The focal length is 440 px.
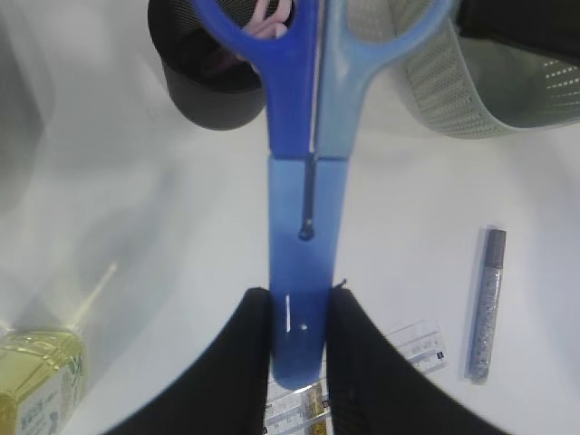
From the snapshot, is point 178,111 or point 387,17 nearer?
point 178,111

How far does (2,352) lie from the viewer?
0.865 ft

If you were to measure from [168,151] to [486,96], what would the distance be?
27.4 centimetres

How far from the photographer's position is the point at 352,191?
0.369m

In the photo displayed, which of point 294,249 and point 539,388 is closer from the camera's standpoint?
point 294,249

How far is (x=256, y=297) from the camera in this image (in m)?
0.111

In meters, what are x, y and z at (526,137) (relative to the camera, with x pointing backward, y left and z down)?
(-0.403, -0.211, -0.059)

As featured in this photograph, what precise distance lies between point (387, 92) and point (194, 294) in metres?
0.229

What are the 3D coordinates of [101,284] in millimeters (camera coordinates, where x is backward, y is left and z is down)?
(-328, 138, 59)

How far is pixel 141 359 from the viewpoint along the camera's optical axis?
33.0 cm

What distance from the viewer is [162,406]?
69mm

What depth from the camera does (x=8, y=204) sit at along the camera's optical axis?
31.9cm

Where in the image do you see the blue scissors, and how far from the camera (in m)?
[303, 181], 0.101 m

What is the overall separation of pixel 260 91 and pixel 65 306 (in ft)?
0.680

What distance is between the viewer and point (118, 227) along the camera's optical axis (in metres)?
0.332

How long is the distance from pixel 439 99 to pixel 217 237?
0.199 m

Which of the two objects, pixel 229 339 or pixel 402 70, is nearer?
pixel 229 339

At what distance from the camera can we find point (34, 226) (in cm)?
32.1
